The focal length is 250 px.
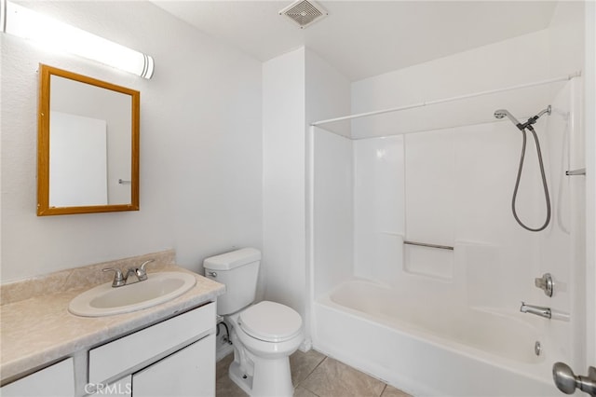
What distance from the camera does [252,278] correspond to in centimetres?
181

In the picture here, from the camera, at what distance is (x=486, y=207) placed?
76.6 inches

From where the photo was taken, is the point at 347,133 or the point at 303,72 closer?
the point at 303,72

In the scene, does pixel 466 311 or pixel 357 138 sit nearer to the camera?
pixel 466 311

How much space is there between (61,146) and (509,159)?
2804 mm

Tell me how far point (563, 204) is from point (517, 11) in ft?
4.24

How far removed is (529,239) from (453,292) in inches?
26.3

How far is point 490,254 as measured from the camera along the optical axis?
192cm

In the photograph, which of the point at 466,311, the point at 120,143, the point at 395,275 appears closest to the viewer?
the point at 120,143

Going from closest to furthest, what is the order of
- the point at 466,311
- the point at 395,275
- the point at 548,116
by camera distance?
the point at 548,116 → the point at 466,311 → the point at 395,275

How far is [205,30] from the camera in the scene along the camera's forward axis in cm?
178

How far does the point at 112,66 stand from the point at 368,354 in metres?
2.35

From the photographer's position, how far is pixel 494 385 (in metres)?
1.28

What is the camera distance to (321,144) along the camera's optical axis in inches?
83.1

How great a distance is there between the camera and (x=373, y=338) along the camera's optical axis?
1681mm

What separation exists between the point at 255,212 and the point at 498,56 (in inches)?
92.0

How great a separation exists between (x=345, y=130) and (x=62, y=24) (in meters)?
2.09

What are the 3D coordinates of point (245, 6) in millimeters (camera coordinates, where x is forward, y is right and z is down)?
(1553, -330, -1206)

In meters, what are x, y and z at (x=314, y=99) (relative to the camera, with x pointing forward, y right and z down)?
(2.07, 0.14, -0.83)

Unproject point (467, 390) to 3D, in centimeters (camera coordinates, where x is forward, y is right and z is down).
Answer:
(135, 93, 104)

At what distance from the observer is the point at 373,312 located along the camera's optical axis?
2250 millimetres

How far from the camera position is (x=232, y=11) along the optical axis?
62.9 inches

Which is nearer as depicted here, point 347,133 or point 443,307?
point 443,307
